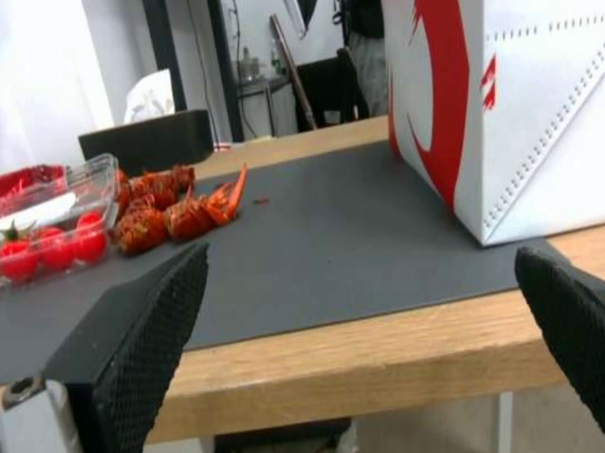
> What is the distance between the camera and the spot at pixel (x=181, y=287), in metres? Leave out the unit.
0.103
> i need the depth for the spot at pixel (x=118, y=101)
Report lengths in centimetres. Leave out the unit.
88.5
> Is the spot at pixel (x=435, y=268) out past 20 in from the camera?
no
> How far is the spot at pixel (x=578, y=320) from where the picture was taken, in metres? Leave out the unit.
0.085
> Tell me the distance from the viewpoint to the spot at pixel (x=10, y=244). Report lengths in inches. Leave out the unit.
14.3
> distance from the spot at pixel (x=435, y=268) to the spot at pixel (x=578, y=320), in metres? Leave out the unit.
0.143
